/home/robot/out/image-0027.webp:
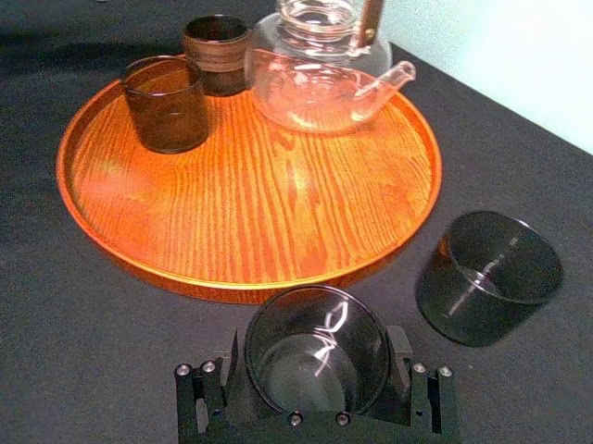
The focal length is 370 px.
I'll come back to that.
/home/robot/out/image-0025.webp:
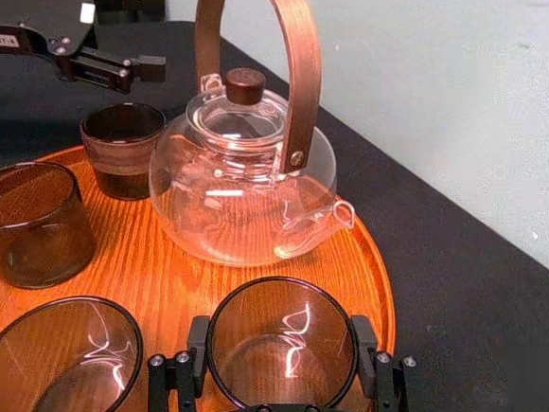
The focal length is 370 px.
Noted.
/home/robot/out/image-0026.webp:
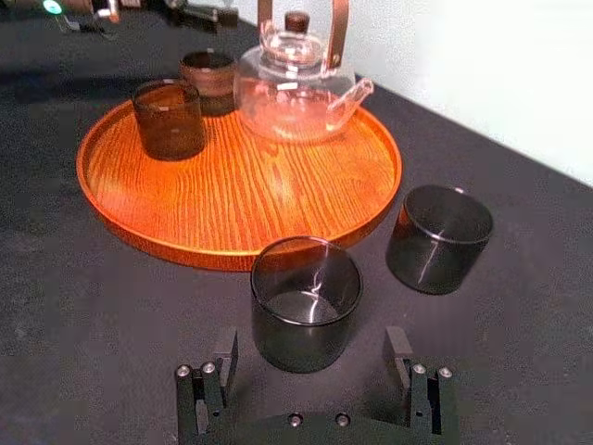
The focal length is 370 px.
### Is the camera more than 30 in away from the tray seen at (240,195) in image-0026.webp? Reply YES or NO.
NO

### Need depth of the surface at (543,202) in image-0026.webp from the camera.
14.6 in

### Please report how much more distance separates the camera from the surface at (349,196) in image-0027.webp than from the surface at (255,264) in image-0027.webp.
2.0 in

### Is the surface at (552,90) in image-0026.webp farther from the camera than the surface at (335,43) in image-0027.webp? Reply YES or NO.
YES

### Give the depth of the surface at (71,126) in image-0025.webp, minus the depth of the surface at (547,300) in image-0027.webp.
8.9 in

